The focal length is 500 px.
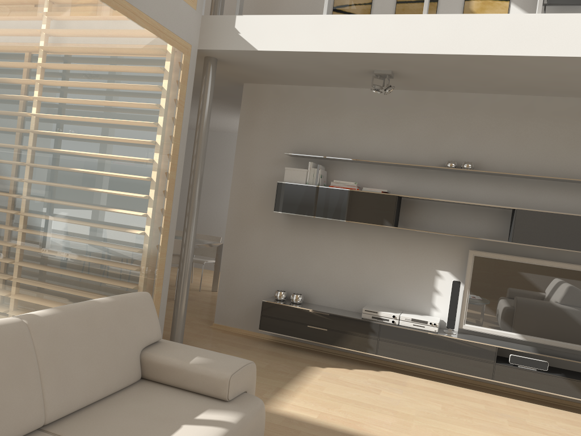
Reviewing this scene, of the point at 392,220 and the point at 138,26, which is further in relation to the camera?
the point at 392,220

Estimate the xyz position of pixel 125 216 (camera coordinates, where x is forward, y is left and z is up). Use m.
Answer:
(3.80, 1.25, 0.01)

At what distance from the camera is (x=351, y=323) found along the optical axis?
15.6 feet

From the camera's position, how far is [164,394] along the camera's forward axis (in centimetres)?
248

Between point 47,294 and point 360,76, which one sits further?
point 360,76

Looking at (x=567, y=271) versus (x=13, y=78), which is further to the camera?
(x=567, y=271)

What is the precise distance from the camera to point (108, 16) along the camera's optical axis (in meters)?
3.36

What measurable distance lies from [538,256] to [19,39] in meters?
4.32

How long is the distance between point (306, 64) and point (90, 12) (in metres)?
1.91

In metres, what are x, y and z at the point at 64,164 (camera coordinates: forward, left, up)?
(3.17, 1.42, 0.34)

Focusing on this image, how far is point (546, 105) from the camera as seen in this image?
14.8 feet

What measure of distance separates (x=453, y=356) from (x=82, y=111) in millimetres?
3585

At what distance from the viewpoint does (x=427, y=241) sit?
4839mm

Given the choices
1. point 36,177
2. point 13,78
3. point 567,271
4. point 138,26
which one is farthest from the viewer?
point 567,271

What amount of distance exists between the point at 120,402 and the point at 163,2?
298 centimetres

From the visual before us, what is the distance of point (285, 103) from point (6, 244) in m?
3.24

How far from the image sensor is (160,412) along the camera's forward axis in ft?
7.46

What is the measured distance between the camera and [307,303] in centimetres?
518

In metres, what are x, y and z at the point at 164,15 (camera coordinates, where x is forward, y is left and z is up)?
(3.93, 0.99, 1.58)

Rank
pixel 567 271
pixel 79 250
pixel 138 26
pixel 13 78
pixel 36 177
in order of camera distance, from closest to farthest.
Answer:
pixel 13 78 → pixel 36 177 → pixel 79 250 → pixel 138 26 → pixel 567 271

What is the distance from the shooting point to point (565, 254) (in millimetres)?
4451

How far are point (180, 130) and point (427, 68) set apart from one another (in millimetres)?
2151

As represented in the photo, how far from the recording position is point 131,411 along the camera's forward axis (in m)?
2.25
